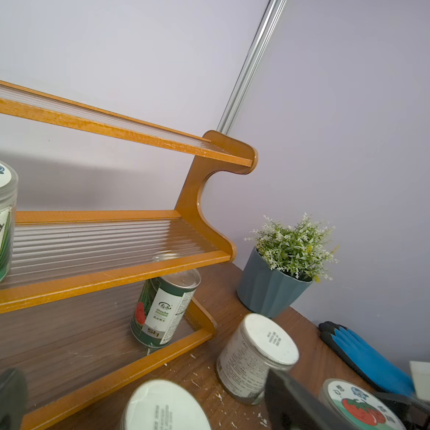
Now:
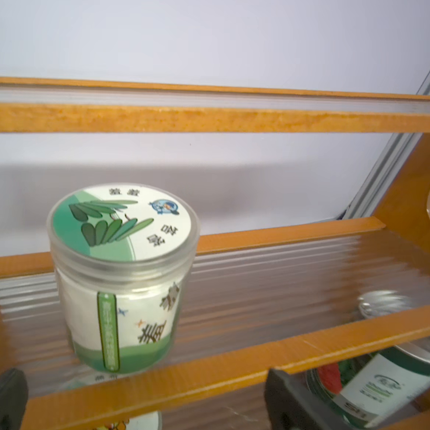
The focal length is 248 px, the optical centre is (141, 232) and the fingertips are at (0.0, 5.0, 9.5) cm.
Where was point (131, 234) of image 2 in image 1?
out of view
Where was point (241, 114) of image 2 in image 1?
[32, 109]
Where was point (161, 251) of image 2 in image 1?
out of view
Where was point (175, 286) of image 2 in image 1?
out of view
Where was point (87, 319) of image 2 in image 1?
out of view
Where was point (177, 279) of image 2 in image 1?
out of view
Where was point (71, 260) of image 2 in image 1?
out of view
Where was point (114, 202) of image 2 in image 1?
out of view
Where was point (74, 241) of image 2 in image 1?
out of view
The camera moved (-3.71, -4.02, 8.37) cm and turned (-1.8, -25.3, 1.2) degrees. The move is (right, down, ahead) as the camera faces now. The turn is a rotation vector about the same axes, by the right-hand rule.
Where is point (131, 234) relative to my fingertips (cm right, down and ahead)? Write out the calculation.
Same point in image 1: out of view, so can't triangulate
Depth by eye ~ 12.3 cm
Right of the camera = (x - centre x) * depth / focal length = (131 - 141) * 12.3 / 248 = -0.5 cm
Down from the camera = (y - centre y) * depth / focal length = (234 - 232) * 12.3 / 248 = 0.1 cm
From the fingertips = (right, down, depth) - fingertips = (-0.5, 0.1, 12.3) - (0.0, 5.0, 9.5) = (-0.5, -4.9, 2.8) cm
Is that point where the fingertips would close? no
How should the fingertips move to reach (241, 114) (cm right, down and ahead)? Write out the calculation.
Same point in image 1: (32, 109)
Lens distortion: small
With the camera's turn undone = (32, 109) rotated by (1.8, 25.3, -1.2) degrees = (145, 111)
Shift in x = 145 - 241 = -96 px
Pixels from centre = 145 - 141 = 4 px
Depth = (focal length * move right - pixels from centre * move ahead) / shift = (248 * (-3.71) - 4 * 8.37) / (-96) = (-920.08 - 33.48) / (-96) = -953.56 / (-96) = 9.9 cm
Right of the camera ~ 4.0 cm
Down from the camera ~ -4.5 cm
From the fingertips = (right, down, depth) - fingertips = (4.0, -4.5, 9.9) - (0.0, 5.0, 9.5) = (4.0, -9.5, 0.4) cm
Is that point where the fingertips would close? no
